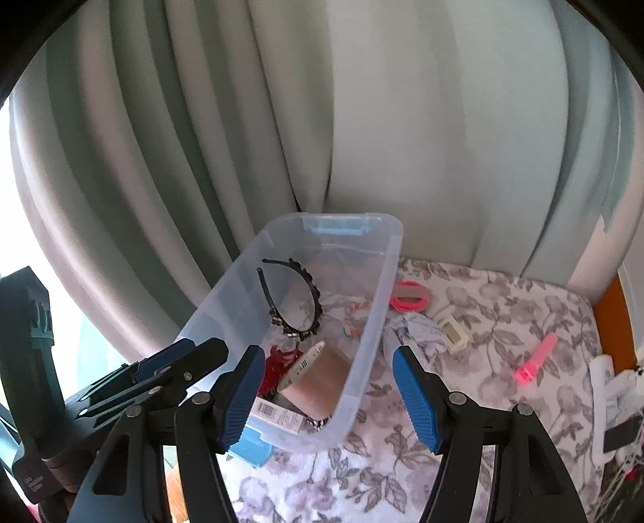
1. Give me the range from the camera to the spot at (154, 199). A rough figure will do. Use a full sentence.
The depth at the spot at (154, 199) is 22 centimetres.
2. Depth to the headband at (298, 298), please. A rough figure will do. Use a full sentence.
The camera is separated from the headband at (298, 298) by 48 centimetres.
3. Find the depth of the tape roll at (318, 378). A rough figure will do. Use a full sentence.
Seen from the camera, the tape roll at (318, 378) lies at a depth of 25 centimetres.
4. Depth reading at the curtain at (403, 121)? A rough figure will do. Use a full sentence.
Measured from the camera, the curtain at (403, 121) is 26 centimetres away.
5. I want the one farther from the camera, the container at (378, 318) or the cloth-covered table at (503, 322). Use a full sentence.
Of the container at (378, 318) and the cloth-covered table at (503, 322), the camera is farther from the cloth-covered table.
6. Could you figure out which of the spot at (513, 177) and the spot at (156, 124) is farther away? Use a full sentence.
Comparing how far the spot at (513, 177) and the spot at (156, 124) are from the camera, the farther is the spot at (513, 177).
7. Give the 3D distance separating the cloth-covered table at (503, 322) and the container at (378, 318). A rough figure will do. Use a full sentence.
The Euclidean distance from the cloth-covered table at (503, 322) to the container at (378, 318) measures 29 centimetres.
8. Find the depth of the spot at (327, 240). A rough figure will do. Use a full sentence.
From the lens, the spot at (327, 240) is about 39 centimetres away.
